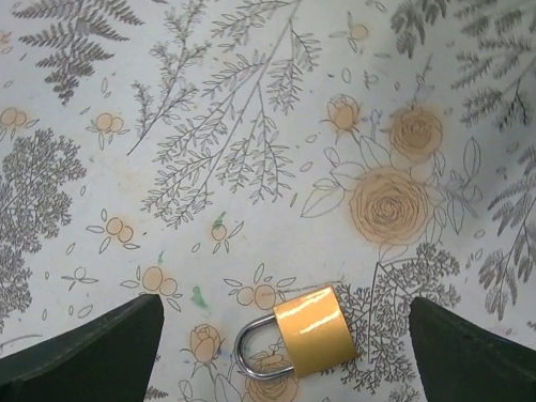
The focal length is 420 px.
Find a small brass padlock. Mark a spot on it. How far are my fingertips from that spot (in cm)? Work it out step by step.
Where the fingertips would meet: pixel (284, 305), depth: about 14.9 cm
Small brass padlock: pixel (316, 336), depth: about 19.6 cm
Ahead = object depth - fingertip depth = 19.6 - 14.9 = 4.7 cm
Right of the fingertips: about 1.4 cm
Down from the fingertips: about 2.0 cm
Straight-line distance = sqrt(ahead^2 + right^2 + down^2) = sqrt(4.7^2 + 1.4^2 + 2.0^2) = 5.3 cm
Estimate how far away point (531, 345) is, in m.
0.20
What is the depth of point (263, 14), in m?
0.23
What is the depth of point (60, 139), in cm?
23.7
